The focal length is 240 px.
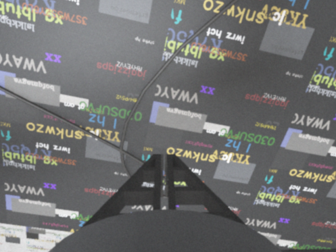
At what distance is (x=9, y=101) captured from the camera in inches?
10.30

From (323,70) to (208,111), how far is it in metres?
0.131

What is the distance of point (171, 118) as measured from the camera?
277 mm

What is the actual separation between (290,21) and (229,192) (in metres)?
0.217

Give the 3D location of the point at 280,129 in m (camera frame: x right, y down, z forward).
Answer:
(0.135, 0.004, 0.287)

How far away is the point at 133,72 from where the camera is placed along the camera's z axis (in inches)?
9.97

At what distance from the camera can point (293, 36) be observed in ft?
0.799

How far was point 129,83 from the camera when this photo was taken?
0.258 metres

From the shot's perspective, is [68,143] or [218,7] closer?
[218,7]

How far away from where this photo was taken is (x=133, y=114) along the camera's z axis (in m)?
0.269

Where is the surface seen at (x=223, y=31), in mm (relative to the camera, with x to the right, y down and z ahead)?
(56, -95, 240)

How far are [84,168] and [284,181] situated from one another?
264mm

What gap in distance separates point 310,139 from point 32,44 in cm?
33.1

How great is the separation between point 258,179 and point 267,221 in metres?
0.079

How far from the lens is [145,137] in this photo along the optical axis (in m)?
0.286

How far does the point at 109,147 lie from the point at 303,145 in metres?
0.241

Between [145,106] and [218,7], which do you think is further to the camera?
[145,106]

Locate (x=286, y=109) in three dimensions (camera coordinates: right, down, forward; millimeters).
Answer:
(137, -20, 276)

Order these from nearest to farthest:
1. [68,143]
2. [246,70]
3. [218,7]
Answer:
[218,7]
[246,70]
[68,143]

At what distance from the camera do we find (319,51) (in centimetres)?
25.1

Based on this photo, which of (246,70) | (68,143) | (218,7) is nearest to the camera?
(218,7)

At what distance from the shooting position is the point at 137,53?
0.806ft
